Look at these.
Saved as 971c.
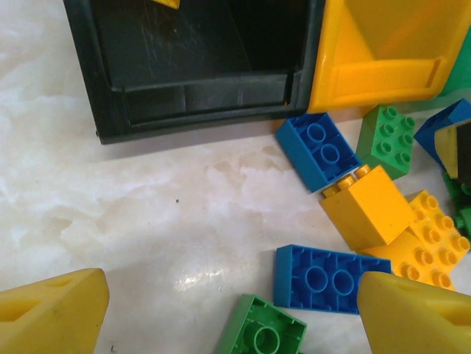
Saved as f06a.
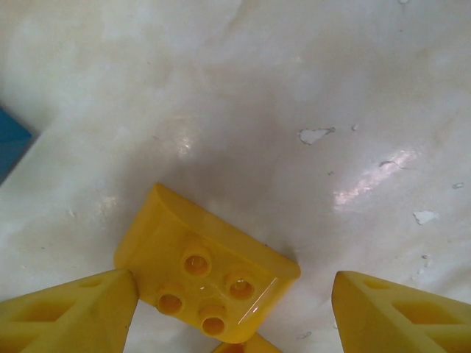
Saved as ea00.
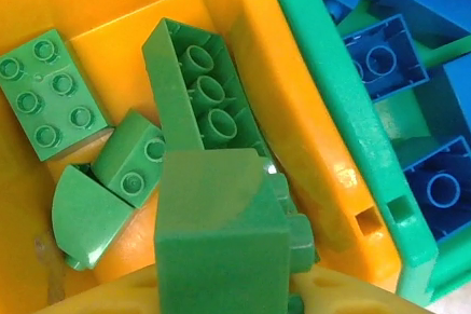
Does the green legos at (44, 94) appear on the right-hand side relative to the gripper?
No.
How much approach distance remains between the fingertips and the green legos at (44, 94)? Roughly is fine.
9 centimetres.
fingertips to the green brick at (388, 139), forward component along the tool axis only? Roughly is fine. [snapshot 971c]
13 centimetres.
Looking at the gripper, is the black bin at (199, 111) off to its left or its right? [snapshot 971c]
Left.
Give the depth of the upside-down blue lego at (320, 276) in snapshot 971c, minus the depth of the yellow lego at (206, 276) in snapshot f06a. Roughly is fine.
6 centimetres.
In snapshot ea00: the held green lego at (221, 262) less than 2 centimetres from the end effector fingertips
No.
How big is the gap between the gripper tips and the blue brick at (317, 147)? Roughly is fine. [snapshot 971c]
12 centimetres.
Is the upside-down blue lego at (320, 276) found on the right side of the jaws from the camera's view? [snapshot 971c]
Yes.
